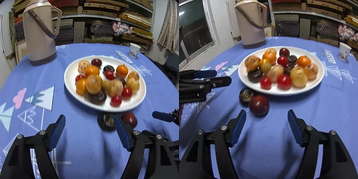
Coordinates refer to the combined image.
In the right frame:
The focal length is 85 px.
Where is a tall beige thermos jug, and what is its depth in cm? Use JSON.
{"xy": [252, 23], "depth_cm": 34.4}
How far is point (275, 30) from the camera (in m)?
1.163
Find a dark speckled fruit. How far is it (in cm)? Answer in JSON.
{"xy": [245, 96], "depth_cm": 18.5}
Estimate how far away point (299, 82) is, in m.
0.173
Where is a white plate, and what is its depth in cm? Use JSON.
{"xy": [320, 76], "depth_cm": 17.9}
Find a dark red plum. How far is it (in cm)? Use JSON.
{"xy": [259, 105], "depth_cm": 14.9}
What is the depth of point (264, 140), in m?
0.133
